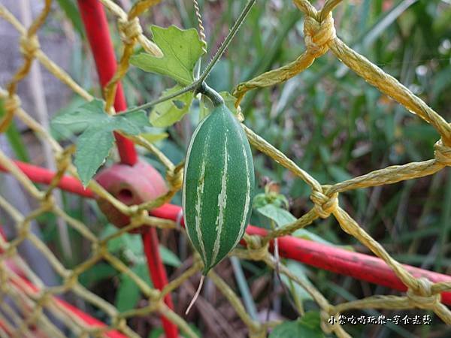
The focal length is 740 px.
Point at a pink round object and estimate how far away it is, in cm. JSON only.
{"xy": [128, 188], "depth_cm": 39.3}
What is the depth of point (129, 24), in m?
0.33
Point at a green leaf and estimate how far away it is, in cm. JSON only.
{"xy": [98, 134], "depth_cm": 32.0}
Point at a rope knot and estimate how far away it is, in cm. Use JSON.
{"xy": [319, 34], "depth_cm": 27.5}
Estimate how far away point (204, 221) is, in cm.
27.8
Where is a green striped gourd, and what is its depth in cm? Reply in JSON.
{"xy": [218, 185], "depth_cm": 27.3}
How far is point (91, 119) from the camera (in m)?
0.33
